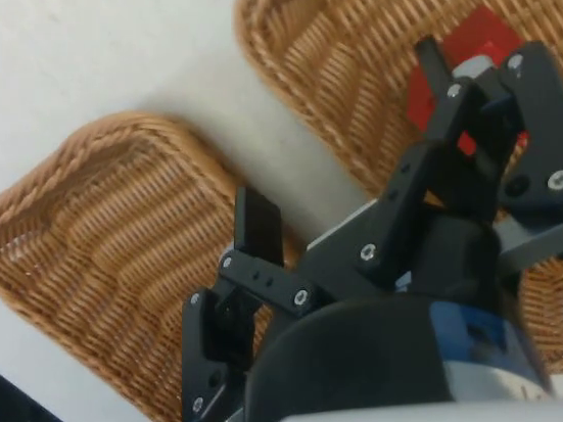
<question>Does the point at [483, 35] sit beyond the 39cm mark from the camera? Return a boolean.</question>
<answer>False</answer>
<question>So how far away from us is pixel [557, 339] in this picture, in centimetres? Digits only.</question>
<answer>39.7</answer>
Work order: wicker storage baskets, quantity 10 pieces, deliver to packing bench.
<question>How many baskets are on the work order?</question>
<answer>The work order lists 10 pieces.</answer>
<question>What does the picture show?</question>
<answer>A black robot gripper is seen from above over woven wicker baskets on a pale surface.</answer>
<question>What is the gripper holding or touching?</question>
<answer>Nothing clearly; one finger overlaps something red.</answer>
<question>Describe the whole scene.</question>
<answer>A black gripper with open, jointed fingers reaches over two brown wicker baskets on a whitish surface. The basket on the left looks empty, while something red is in the one at the upper right, partly hidden by a gripper finger.</answer>
